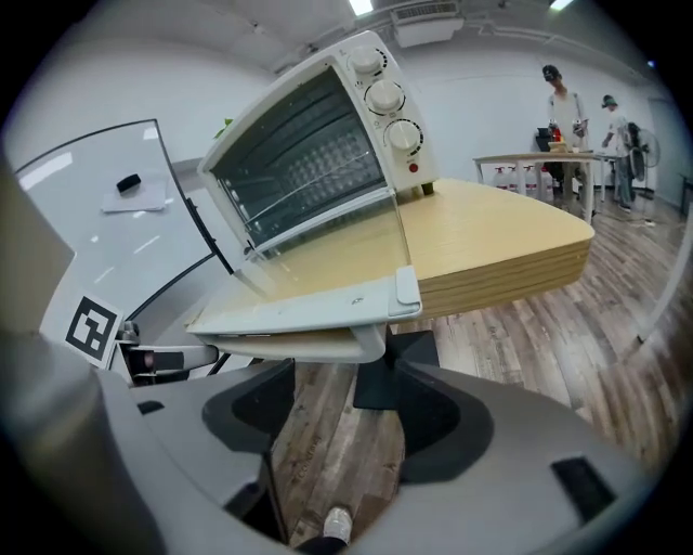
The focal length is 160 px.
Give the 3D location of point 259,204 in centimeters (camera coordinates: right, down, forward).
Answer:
(-22.4, -19.6, 36.7)

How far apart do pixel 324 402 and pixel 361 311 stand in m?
0.85

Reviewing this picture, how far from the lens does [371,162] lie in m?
0.21

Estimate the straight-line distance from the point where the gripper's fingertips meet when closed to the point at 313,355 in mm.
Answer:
17

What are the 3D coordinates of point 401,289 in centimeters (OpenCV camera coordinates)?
(2.5, 0.4, 7.2)

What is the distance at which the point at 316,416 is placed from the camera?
63.0 cm

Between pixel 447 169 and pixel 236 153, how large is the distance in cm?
305.4

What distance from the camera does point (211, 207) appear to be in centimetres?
89.6

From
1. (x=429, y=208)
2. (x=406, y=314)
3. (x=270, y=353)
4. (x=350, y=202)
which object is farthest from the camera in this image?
(x=350, y=202)

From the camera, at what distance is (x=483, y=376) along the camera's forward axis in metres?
0.49

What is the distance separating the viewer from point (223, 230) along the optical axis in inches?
38.35

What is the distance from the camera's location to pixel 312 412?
25.77 inches

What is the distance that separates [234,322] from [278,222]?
0.848 ft

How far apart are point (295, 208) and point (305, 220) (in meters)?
0.03

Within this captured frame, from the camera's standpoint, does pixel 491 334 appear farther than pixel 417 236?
Yes

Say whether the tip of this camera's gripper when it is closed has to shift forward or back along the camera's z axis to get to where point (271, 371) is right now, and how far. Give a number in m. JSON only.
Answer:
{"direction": "back", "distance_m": 0.036}

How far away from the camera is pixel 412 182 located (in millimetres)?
204

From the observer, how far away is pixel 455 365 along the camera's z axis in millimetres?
584

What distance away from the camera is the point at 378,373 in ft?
2.30

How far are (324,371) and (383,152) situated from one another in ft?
3.15

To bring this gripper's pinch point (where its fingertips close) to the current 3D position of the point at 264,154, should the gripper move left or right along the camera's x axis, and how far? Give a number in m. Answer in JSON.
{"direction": "left", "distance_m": 0.175}

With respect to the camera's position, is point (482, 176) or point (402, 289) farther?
point (482, 176)

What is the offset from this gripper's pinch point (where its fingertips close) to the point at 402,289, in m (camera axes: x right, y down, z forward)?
(0.032, -0.049, -0.035)

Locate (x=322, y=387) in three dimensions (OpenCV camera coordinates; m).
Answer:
(-0.128, 0.556, 0.757)

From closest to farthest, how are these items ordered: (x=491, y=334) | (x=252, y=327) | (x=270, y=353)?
1. (x=252, y=327)
2. (x=270, y=353)
3. (x=491, y=334)

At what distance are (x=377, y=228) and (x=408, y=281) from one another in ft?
0.41

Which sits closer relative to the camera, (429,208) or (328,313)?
(328,313)
